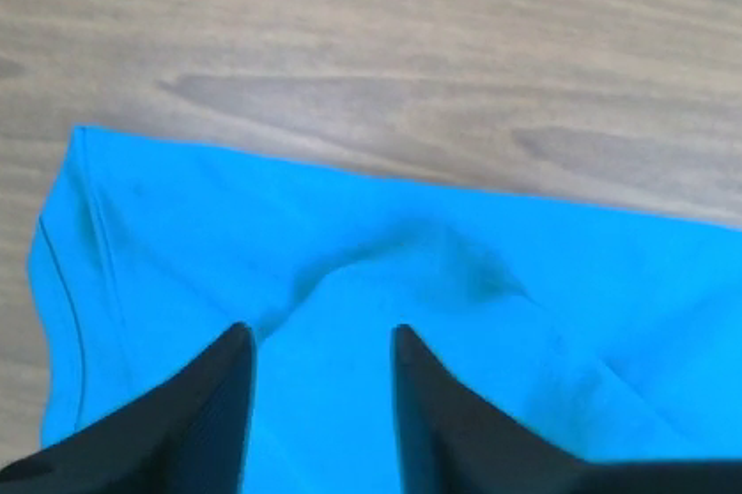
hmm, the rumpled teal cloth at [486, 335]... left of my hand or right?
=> right
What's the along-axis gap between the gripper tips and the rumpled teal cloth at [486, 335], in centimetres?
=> 4.9 centimetres
